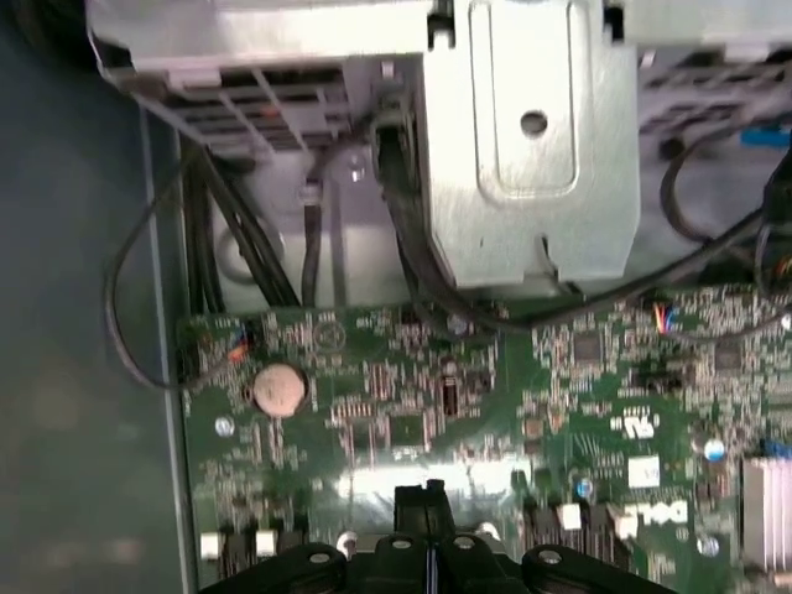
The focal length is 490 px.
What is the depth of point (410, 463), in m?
0.198
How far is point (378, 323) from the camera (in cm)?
19.4
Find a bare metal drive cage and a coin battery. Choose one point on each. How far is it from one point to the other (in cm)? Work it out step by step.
Bare metal drive cage: at (532, 150), depth ≈ 11.0 cm
Coin battery: at (276, 390), depth ≈ 18.9 cm
Offset in the image plane ≈ 10.2 cm
Depth offset = 18.9 - 11.0 = 7.9 cm
Distance = √(offset in the image plane² + depth offset²) = √(10.2² + 7.9²) = 12.9 cm
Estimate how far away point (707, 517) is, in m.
0.202
